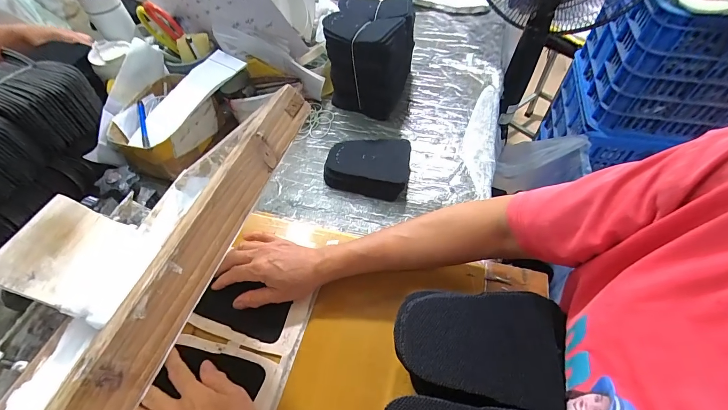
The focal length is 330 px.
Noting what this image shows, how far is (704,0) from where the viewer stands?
0.635 meters

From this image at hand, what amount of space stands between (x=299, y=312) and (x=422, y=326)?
6.30 inches

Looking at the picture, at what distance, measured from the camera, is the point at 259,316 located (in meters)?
0.401

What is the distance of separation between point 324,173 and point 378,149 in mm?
101

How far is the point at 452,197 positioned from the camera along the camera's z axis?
21.65 inches

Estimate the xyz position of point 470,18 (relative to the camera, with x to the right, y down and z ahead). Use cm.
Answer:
(28.4, -49.7, 88.7)

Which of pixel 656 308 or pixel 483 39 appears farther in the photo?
pixel 483 39

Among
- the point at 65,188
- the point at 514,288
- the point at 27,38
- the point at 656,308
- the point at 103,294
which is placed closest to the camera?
the point at 656,308

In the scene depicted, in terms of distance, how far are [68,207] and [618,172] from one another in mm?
529

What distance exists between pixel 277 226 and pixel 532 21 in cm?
68.8

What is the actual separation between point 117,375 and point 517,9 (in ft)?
3.233

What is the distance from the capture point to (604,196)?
27.1 cm

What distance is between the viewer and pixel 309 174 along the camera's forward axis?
1.997 ft

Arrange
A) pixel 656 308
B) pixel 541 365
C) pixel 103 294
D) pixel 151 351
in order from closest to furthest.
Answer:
pixel 151 351 < pixel 656 308 < pixel 541 365 < pixel 103 294

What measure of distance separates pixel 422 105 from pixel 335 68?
194mm

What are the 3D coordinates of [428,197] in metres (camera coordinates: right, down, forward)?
(0.108, -0.013, 0.555)

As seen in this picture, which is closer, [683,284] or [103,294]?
[683,284]

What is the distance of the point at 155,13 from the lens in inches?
24.37

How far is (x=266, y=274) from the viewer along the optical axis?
387 millimetres

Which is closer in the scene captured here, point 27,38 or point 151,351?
point 151,351

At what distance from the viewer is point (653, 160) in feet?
0.845

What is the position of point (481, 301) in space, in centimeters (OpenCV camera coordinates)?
(11.6, 9.6, 32.9)

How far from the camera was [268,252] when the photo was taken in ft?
1.312
